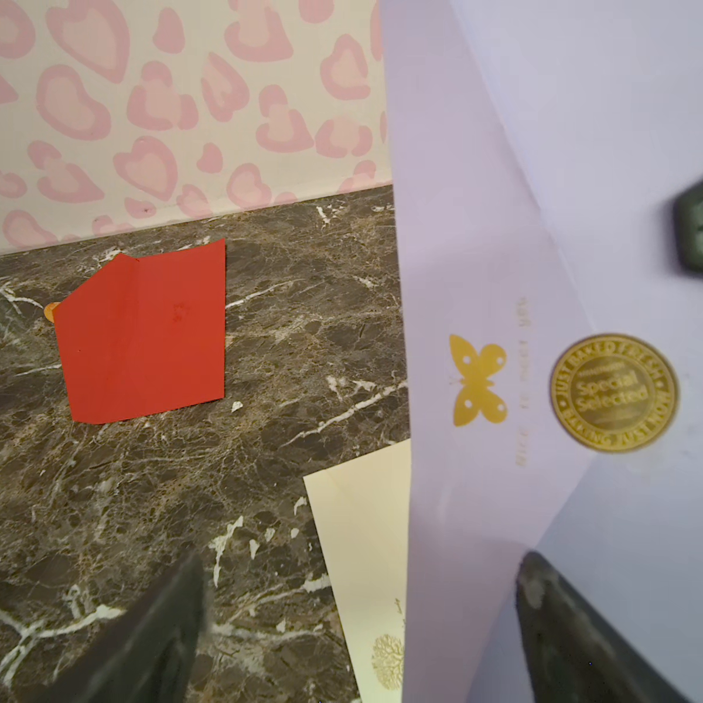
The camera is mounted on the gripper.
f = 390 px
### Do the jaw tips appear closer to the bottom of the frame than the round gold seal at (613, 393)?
Yes.

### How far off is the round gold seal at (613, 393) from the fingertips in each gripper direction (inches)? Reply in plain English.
Roughly 2.1 in to the right, 1.7 in up and 0.2 in forward.

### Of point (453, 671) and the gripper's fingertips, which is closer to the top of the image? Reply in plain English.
The gripper's fingertips are closer to the top edge than point (453, 671).

